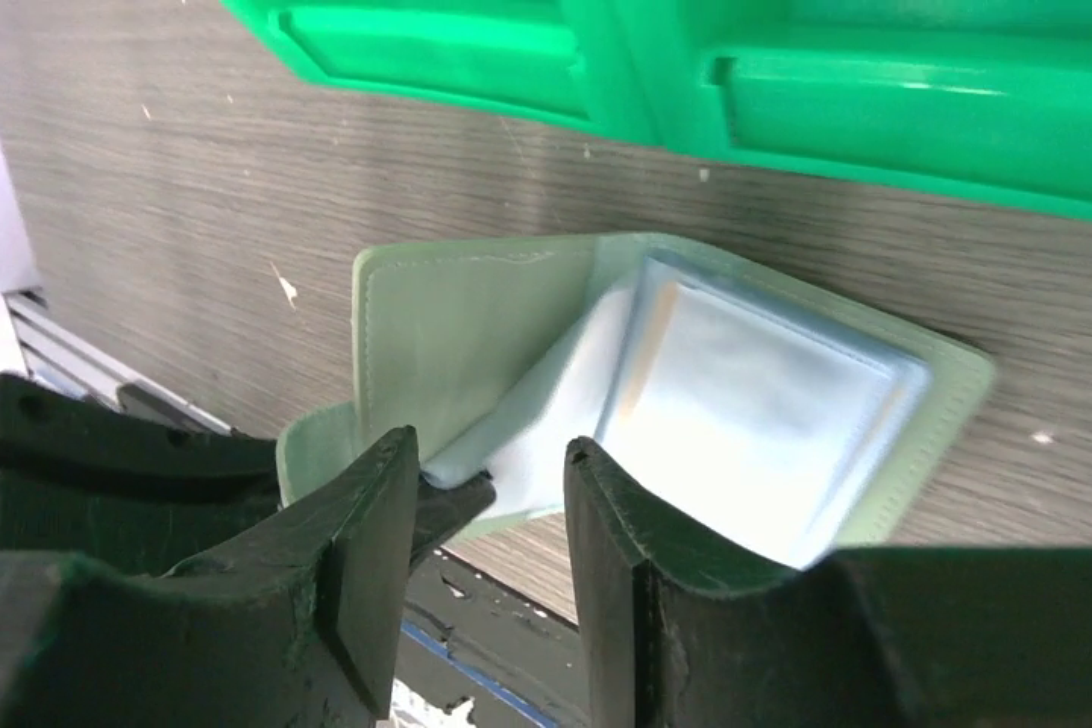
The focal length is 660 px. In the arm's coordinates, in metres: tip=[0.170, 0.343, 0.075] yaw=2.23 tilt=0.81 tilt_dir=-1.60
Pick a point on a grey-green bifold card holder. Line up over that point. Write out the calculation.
Grey-green bifold card holder: at (475, 310)
Going straight down, the gripper lands at: (597, 385)
Gap right in the picture ≈ -0.013 m
Gap up in the picture ≈ 0.027 m
Picture right, in the arm's axes = (cos(yaw), sin(yaw)) = (cos(2.23), sin(2.23)) = (-0.612, 0.790)
Picture up, in the arm's axes = (-sin(yaw), cos(yaw)) = (-0.790, -0.612)
Move = gap right * picture right + gap up * picture up = -0.013 * (-0.612, 0.790) + 0.027 * (-0.790, -0.612) = (-0.013, -0.027) m
New position = tip + move = (0.170, 0.343) + (-0.013, -0.027) = (0.157, 0.316) m
Distance to move = sqrt((-0.013)^2 + (-0.027)^2) = 0.030 m
Lined up already (within 0.02 m)? 0.030 >= 0.02, so no
